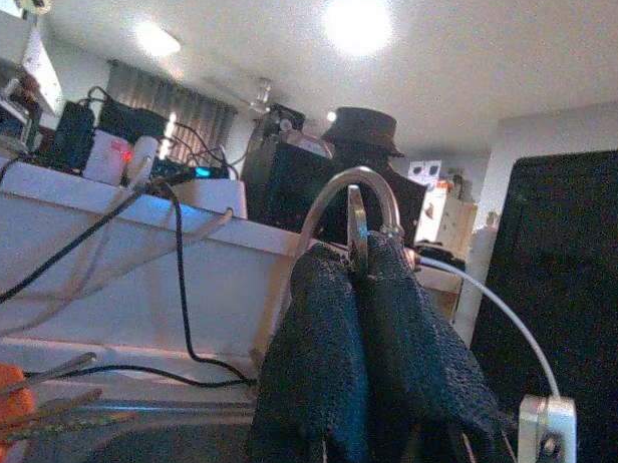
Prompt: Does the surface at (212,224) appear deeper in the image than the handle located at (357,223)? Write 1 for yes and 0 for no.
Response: 1

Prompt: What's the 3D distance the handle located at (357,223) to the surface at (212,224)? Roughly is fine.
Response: About 42 cm

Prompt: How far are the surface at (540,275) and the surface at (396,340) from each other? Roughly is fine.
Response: About 58 cm

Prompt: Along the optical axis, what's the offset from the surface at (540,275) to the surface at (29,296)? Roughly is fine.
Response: About -12 cm

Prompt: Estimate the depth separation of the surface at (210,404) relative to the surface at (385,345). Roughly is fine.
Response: About 42 cm

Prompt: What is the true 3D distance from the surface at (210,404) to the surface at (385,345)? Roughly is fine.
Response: About 48 cm

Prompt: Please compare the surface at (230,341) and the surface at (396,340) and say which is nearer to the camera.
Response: The surface at (396,340)

